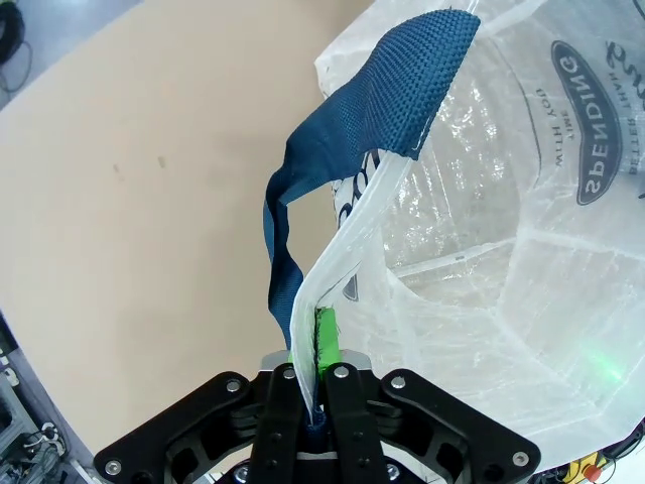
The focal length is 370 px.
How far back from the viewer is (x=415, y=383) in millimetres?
104

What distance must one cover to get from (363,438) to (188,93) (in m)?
0.361

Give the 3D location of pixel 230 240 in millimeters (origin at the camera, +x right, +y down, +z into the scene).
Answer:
(-96, -7, 374)

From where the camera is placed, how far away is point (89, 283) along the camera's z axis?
388 millimetres

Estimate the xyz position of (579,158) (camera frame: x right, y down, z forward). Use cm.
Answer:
(21.2, -7.2, 24.2)

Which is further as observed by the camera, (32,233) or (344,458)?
(32,233)

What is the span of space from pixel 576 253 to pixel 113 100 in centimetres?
47.7

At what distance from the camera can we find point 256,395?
4.09 inches

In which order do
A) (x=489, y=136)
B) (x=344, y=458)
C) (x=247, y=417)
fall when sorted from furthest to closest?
(x=489, y=136) → (x=247, y=417) → (x=344, y=458)

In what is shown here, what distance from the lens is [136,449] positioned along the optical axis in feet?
0.245

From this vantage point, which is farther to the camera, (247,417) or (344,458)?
(247,417)

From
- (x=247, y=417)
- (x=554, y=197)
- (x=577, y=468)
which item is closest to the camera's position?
(x=247, y=417)

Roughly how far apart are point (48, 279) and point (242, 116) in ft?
1.097

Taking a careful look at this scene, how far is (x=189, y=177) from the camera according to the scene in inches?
14.15

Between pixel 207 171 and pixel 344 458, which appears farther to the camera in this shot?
pixel 207 171

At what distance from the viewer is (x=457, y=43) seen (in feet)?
0.276

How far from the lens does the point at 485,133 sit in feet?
1.054

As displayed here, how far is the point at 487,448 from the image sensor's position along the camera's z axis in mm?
75

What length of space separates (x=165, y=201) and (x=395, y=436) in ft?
1.119

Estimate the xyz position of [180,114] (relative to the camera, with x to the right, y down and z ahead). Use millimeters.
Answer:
(-147, -137, 344)

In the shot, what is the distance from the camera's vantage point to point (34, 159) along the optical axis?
1.154 ft

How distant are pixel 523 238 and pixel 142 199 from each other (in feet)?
1.293

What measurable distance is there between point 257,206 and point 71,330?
1.038ft
